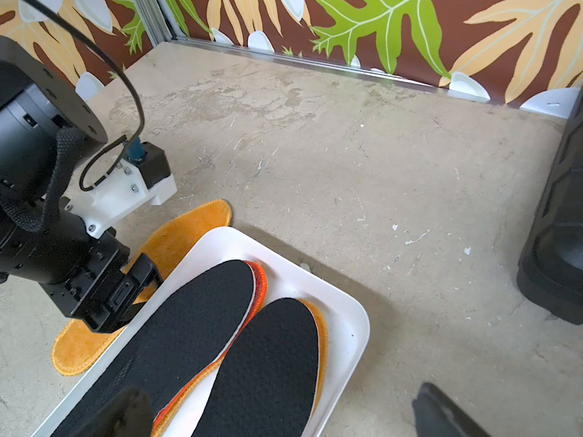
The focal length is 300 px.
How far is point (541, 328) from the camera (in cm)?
25.3
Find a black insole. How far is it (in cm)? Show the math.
Pixel: (250, 427)
Endpoints: (211, 391), (302, 432)
Apparent size = √((302 − 211)² + (432 − 391)²) = 100 px
Real size ≈ 7.8 cm
Depth = focal length × real size / apparent size = 300 × 7.8 / 100 = 23.4 cm
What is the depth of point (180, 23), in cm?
69.9
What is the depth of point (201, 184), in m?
0.414
